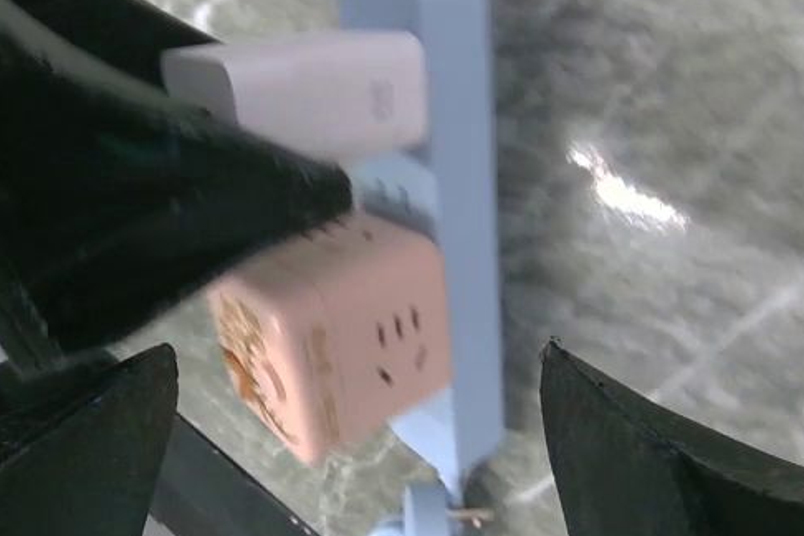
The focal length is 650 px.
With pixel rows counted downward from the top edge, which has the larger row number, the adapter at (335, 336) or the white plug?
the adapter
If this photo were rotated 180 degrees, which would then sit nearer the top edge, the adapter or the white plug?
the adapter
